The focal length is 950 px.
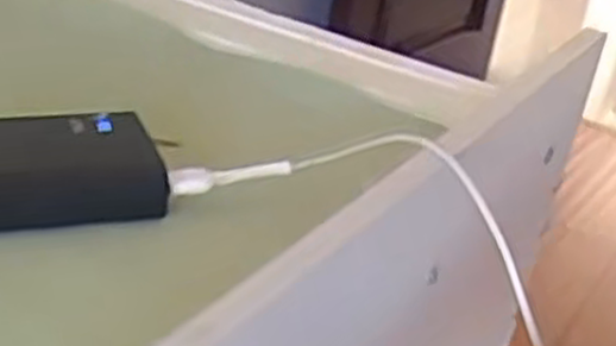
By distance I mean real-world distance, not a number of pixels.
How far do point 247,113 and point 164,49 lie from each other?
0.078 m

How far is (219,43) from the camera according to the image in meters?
0.604

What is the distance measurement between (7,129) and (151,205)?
2.85 inches

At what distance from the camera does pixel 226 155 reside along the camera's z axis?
21.88 inches

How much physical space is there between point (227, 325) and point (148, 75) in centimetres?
35.1

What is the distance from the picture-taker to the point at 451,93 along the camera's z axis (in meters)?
0.582

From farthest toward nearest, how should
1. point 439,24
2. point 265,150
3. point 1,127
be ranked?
point 439,24
point 265,150
point 1,127

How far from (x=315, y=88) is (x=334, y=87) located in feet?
0.038

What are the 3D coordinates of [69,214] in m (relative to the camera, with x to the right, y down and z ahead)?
(-0.100, 0.017, 0.394)

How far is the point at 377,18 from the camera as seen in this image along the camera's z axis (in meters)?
2.049

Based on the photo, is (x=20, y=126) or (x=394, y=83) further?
(x=394, y=83)

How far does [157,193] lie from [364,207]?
111 mm

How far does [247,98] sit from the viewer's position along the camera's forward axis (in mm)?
574

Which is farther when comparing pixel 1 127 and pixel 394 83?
pixel 394 83

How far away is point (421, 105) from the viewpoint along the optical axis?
57.0cm

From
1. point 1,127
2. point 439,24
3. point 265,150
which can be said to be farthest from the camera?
point 439,24

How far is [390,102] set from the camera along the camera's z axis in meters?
0.568

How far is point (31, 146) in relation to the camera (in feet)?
1.336

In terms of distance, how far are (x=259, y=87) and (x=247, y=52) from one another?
0.104ft

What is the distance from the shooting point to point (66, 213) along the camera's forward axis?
0.393 metres

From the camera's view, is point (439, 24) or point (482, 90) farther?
point (439, 24)

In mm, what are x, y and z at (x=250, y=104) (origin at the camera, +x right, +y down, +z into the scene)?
(-35, -41, 571)

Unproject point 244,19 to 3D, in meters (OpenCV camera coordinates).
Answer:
(-0.044, -0.104, 0.653)
